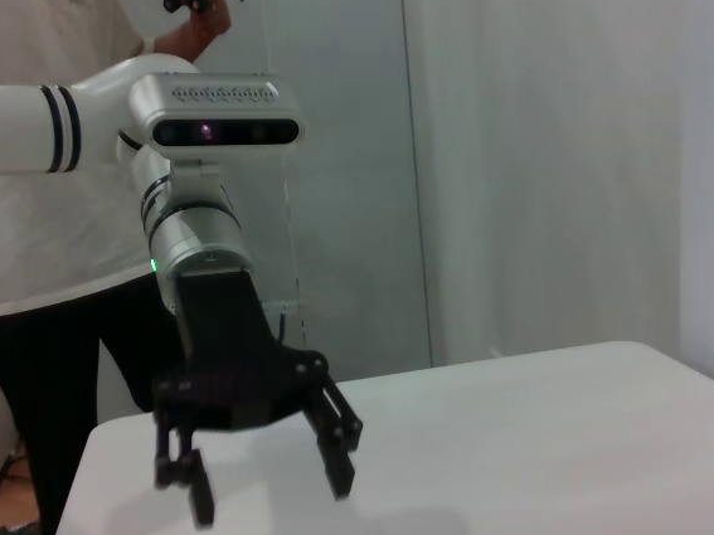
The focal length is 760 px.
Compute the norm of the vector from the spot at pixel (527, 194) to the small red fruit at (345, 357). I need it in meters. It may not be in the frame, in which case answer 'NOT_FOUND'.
NOT_FOUND
